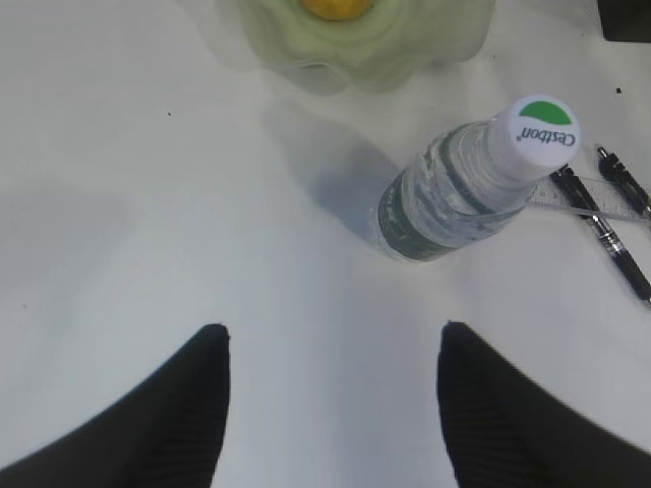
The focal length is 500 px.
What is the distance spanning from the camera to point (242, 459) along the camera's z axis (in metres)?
0.317

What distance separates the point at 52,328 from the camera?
12.57 inches

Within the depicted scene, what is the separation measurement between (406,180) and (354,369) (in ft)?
0.460

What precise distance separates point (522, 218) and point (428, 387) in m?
0.146

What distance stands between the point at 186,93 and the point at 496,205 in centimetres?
23.9

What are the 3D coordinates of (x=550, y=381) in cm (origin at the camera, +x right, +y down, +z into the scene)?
(15.9, 10.9, 35.8)

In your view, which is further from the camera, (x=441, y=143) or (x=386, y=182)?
(x=386, y=182)

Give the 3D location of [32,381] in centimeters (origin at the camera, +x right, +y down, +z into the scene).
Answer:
(-18.1, 9.5, 31.2)

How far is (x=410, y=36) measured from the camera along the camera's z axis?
39.3cm

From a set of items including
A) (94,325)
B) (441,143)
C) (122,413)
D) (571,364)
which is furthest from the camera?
(571,364)

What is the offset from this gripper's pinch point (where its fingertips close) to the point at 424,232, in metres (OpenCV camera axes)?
(0.052, -0.029, 0.154)

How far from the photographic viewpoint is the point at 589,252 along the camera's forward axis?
383 mm

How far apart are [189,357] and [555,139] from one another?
164 millimetres

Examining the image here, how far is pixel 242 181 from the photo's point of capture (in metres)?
0.357

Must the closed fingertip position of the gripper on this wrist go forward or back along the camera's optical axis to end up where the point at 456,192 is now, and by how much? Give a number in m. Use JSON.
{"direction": "forward", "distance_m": 0.117}

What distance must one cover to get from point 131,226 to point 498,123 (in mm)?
246

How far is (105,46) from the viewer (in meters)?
0.362

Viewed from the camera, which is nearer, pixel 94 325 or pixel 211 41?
pixel 94 325

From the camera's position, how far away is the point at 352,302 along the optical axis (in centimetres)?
34.9

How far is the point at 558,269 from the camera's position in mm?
377

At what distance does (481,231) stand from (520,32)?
0.247 metres

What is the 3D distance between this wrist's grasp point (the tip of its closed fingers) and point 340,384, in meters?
0.228

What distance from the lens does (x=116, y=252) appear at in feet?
1.097

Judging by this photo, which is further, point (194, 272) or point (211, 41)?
point (211, 41)

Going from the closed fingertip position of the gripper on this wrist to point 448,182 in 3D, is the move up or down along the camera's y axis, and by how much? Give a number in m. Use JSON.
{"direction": "up", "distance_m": 0.053}

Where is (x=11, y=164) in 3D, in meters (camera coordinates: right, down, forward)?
(-0.210, -0.042, 0.337)

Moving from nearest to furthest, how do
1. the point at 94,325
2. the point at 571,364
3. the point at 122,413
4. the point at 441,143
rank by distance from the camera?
the point at 122,413 < the point at 441,143 < the point at 94,325 < the point at 571,364
